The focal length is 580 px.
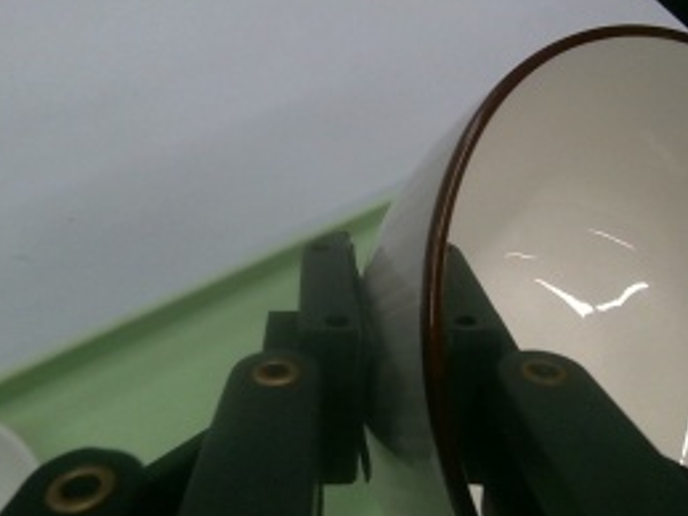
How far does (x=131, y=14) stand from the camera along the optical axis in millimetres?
251

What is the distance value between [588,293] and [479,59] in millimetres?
195

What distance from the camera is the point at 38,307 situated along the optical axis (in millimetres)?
177

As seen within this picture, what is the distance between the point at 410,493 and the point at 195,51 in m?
0.227

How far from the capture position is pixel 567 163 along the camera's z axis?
0.486ft

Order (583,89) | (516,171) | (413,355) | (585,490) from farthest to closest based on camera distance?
1. (516,171)
2. (583,89)
3. (413,355)
4. (585,490)

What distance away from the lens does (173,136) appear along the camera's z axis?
22.6 centimetres

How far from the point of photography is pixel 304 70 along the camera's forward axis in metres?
0.270

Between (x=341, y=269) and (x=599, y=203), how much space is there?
9.5 centimetres

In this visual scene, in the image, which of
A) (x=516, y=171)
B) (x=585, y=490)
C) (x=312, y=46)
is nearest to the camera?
(x=585, y=490)

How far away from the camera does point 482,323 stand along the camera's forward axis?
7.9 cm

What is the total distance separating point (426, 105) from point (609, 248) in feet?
0.481

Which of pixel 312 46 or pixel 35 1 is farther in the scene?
pixel 312 46

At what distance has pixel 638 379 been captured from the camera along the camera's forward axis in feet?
0.549

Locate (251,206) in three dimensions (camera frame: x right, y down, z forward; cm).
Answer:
(-3.6, -2.0, 22.2)

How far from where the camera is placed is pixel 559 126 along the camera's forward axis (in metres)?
0.136

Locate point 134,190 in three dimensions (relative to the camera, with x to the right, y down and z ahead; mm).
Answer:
(-77, -25, 208)

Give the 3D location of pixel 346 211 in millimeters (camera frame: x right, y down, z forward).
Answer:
(1, -19, 231)

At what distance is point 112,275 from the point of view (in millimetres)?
190

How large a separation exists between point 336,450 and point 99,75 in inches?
8.08

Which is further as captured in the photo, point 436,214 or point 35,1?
point 35,1

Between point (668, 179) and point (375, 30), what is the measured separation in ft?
0.638
